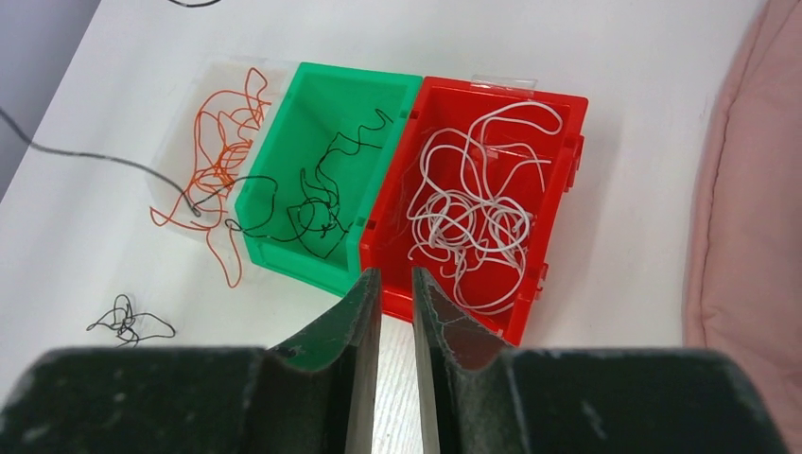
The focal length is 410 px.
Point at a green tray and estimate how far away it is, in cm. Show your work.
Pixel: (335, 96)
Opposite edges: (286, 273), (352, 69)
Size in the image = √((352 - 286)² + (273 - 69)²) = 214 px
Real size ≈ 18.0 cm
Distance from the camera = focal length · real size / size in the image = 410 · 18.0 / 214 = 34.5 cm
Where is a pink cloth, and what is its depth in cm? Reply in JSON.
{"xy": [744, 267], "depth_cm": 26.1}
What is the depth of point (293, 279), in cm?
38.6
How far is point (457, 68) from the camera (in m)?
0.40
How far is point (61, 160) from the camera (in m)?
0.57
